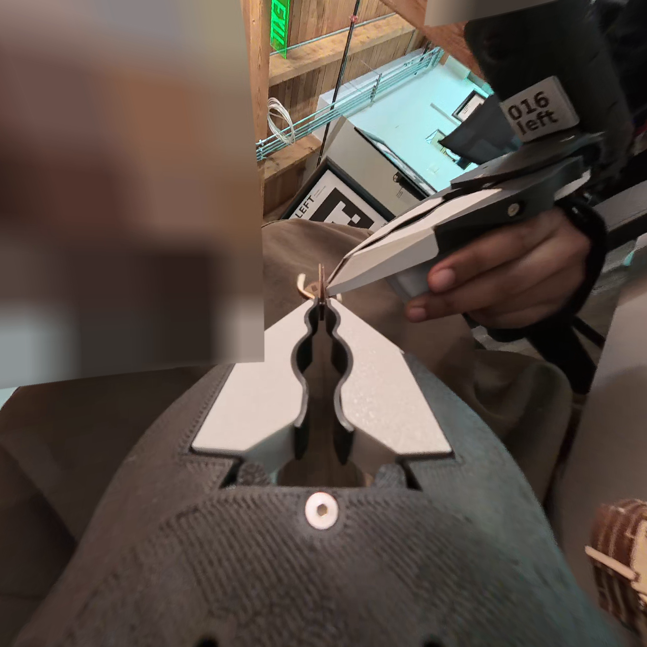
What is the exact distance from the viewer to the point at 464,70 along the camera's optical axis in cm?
488.6

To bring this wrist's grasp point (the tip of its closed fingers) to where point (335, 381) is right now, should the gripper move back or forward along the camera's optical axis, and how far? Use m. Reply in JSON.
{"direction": "forward", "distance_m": 0.081}

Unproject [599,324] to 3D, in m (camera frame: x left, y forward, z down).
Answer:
(-0.245, 0.241, 0.001)

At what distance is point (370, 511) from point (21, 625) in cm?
26.0

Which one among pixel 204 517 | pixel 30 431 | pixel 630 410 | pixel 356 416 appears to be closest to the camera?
pixel 204 517

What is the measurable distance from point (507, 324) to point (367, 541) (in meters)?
0.190

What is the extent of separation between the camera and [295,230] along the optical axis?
324 mm

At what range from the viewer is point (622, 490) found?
136 mm

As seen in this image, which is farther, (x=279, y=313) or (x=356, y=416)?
(x=279, y=313)

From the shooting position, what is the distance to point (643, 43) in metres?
0.138

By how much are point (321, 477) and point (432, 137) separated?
525.1 centimetres

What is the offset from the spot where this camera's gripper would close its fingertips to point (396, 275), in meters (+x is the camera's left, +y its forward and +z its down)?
(-0.043, 0.006, -0.014)

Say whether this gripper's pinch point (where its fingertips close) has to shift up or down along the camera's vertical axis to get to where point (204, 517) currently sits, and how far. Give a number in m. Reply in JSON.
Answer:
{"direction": "down", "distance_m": 0.049}

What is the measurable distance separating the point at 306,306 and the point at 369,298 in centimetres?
16.0

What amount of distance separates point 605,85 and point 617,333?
17.1 cm

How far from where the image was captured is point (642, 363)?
17.7 centimetres

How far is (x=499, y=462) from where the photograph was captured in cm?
6.2

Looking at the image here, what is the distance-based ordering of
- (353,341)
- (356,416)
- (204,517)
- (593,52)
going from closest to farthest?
(204,517)
(356,416)
(353,341)
(593,52)

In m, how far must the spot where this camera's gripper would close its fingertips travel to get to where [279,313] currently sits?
0.112

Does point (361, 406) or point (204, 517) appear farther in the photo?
point (361, 406)

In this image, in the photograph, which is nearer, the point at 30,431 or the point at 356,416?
the point at 356,416

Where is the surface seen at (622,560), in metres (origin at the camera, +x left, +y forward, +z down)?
(-0.099, 0.090, 0.079)

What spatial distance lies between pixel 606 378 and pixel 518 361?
0.051 m

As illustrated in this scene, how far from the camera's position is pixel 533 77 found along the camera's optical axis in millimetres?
143

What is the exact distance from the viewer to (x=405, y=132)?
13.365 feet

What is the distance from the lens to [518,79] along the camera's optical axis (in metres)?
0.149

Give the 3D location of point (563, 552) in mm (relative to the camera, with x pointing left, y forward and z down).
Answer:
(-120, 136, 115)
